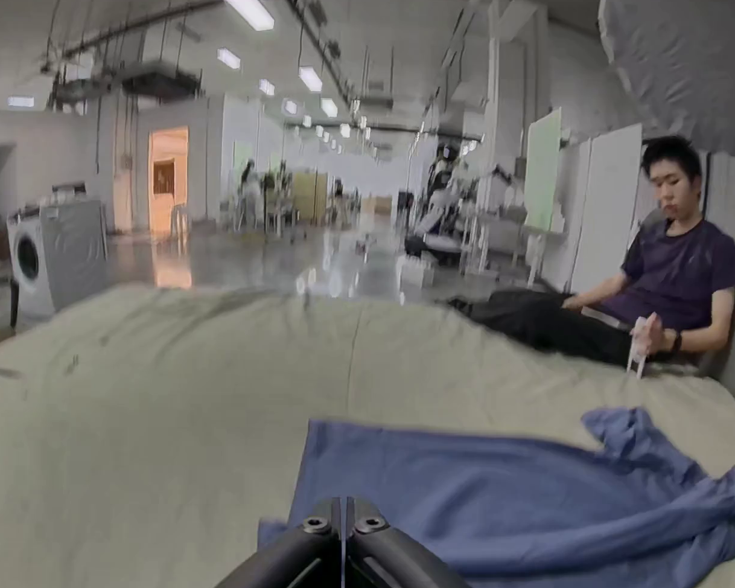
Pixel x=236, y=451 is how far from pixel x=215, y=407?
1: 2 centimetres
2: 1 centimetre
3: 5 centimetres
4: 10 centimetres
4: 10 centimetres
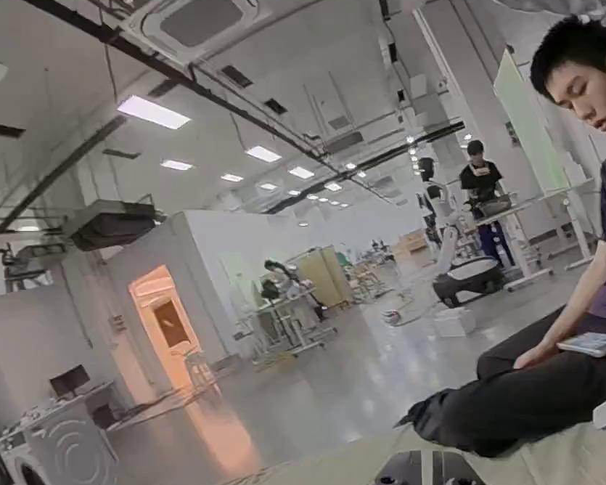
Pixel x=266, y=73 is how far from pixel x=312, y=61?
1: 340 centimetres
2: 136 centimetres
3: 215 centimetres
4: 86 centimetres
4: 86 centimetres
